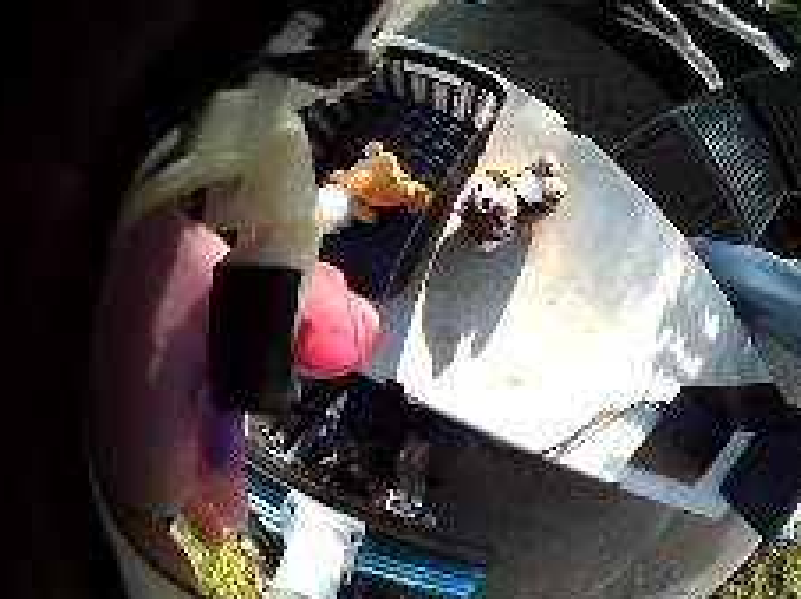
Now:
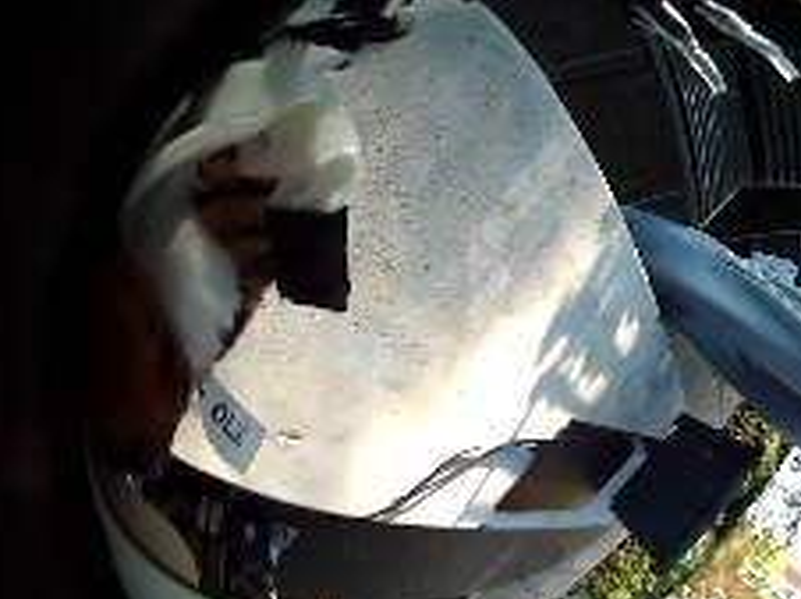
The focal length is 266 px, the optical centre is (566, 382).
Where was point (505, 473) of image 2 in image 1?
[636, 429]
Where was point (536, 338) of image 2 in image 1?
[651, 329]
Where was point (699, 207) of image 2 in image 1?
[748, 227]
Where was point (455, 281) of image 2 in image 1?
[609, 296]
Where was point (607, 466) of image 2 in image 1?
[715, 442]
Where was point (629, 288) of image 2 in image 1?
[706, 293]
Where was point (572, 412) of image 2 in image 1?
[682, 381]
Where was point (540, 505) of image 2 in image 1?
[662, 470]
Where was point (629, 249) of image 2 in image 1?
[701, 267]
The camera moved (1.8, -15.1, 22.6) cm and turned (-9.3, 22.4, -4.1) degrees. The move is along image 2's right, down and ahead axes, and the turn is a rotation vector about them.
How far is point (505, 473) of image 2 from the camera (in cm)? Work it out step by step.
In image 1: (636, 429)
Lens distortion: small
With the camera's turn undone = (636, 429) rotated by (9.3, -22.4, 4.1) degrees = (528, 385)
Shift in y = 385 − 473 = -88 px
Pixels from centre = 385 − 382 = 3 px
Depth = (focal length × move down − pixels from centre × move ahead) ÷ shift = (266 × (-15.1) − 3 × 22.6) ÷ (-88) = (-4016.6 − 67.8) ÷ (-88) = -4084.4 ÷ (-88) = 46.4 cm
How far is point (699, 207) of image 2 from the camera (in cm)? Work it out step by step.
In image 1: (748, 227)
Lens distortion: too large to triangulate
Depth by eye ≈ 49.2 cm
